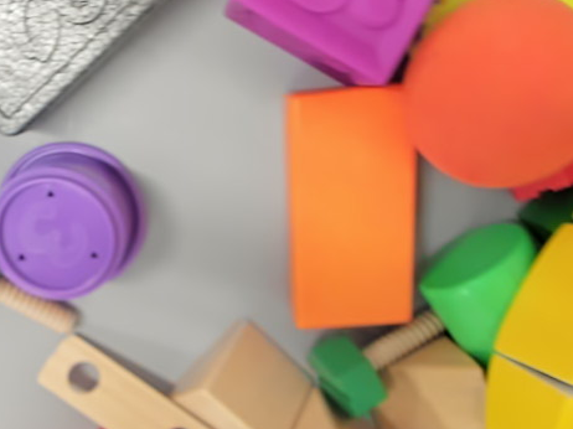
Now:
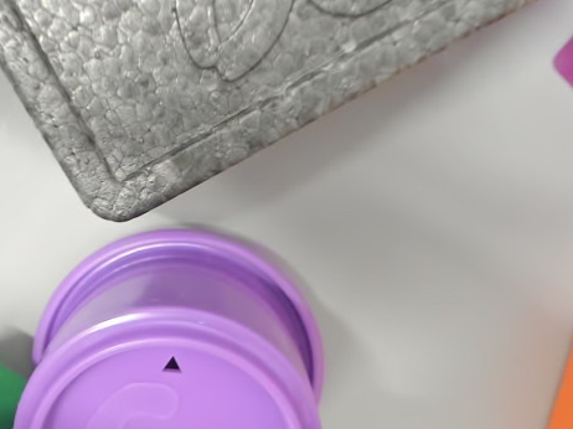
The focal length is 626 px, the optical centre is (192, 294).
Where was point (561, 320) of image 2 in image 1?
[274, 150]
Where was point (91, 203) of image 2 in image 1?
out of view
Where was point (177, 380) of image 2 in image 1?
[53, 200]
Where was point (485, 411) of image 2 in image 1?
[250, 210]
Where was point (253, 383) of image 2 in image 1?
[86, 196]
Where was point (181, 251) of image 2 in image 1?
[61, 151]
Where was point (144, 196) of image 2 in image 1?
[21, 121]
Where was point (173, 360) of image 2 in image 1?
[50, 191]
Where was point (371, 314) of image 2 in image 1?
[172, 167]
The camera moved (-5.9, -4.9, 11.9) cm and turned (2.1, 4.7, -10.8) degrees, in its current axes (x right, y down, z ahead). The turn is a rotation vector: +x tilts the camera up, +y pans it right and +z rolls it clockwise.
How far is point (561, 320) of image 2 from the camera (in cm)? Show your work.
Match in image 1: (274, 150)
Lens distortion: small
With the camera's turn undone = (274, 150) rotated by (-2.1, -4.7, 10.8) degrees = (245, 188)
Disparity in x = 245 - 561 = -316 px
Pixels from centre = 245 - 192 = 53 px
Depth = (focal length * move right - pixels from centre * move ahead) / disparity = (626 * (-5.9) - 53 * 11.9) / (-316) = (-3693.4 - 630.7) / (-316) = -4324.1 / (-316) = 13.7 cm
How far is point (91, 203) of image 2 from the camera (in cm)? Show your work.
Match in image 1: out of view, so can't triangulate
Estimated depth: about 10.0 cm
